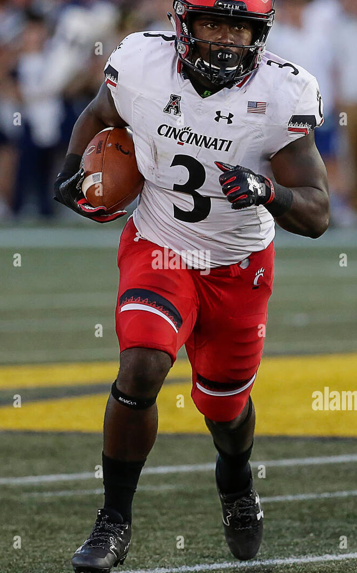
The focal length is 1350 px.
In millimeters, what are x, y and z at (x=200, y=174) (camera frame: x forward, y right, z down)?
(4457, 72, -370)

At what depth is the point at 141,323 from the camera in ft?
13.9

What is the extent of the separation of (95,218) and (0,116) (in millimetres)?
13651

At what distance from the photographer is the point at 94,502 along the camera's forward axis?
530 centimetres

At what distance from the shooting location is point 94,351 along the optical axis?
349 inches

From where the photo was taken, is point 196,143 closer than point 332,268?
Yes

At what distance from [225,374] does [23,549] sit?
0.91m

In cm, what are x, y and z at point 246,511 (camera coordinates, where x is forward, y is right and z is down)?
(469, 24, 78)

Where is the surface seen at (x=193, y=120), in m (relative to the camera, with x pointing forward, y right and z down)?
(4.42, 0.05, -0.54)

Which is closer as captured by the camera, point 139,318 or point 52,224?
point 139,318

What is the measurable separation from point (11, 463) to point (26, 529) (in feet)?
3.53

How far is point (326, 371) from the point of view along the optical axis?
792 cm

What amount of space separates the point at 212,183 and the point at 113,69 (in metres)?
0.54

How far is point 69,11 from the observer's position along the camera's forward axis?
17.4m

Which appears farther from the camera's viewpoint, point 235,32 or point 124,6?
point 124,6

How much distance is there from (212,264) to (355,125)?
11.5 metres

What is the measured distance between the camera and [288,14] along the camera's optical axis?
15.9 metres

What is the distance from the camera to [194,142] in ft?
14.5

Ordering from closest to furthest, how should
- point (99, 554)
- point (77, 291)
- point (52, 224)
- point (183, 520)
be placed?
point (99, 554), point (183, 520), point (77, 291), point (52, 224)

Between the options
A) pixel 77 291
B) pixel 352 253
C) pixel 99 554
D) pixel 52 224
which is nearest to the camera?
pixel 99 554

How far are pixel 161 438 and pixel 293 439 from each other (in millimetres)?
634

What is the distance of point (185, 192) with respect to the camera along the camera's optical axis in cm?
451

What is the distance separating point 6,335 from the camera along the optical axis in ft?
31.2
